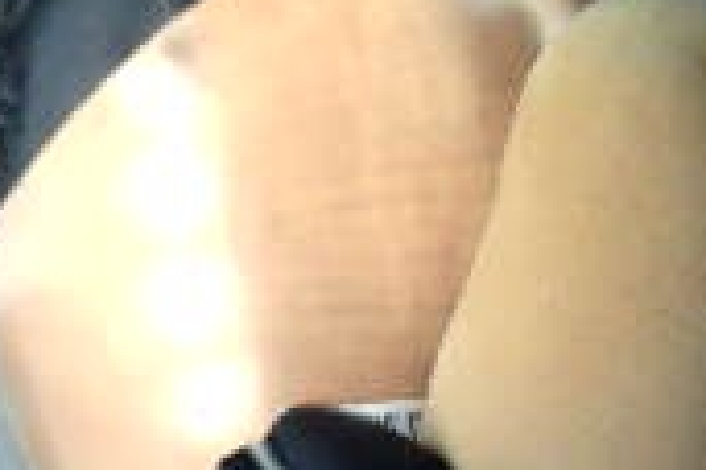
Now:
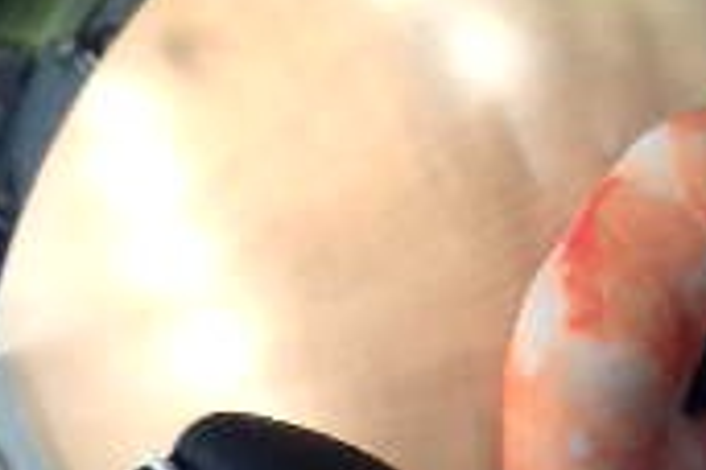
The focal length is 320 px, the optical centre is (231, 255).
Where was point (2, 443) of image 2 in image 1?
out of view
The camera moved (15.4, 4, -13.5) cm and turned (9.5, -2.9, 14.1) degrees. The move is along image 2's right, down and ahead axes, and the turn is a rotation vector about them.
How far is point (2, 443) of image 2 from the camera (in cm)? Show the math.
Same point in image 1: out of view, so can't triangulate
Estimated depth: about 38.1 cm
